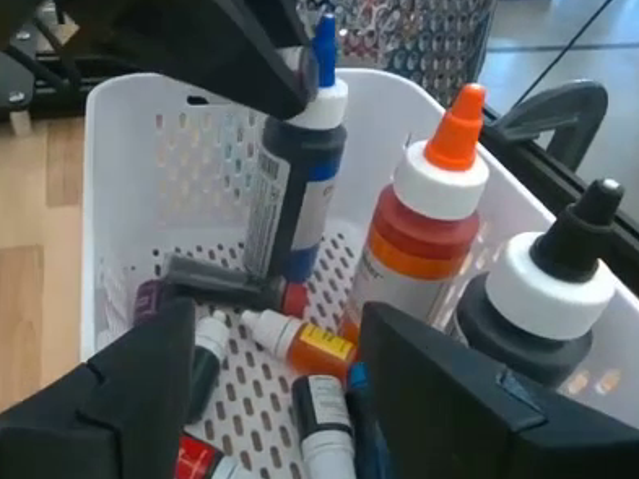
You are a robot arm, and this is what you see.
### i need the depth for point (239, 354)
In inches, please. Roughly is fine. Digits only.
9

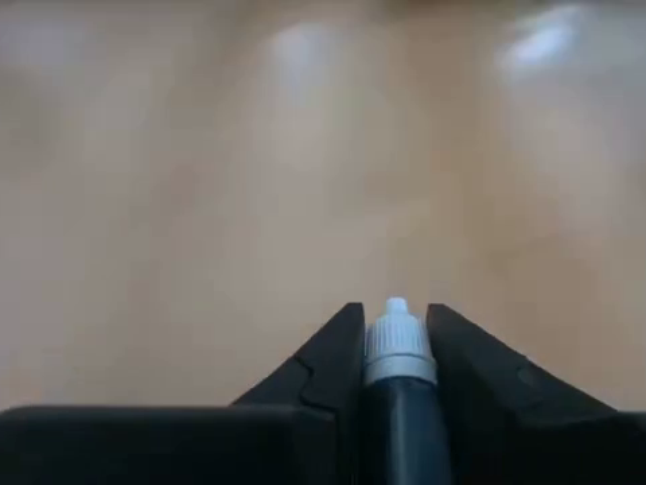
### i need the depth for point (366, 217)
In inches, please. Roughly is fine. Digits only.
6

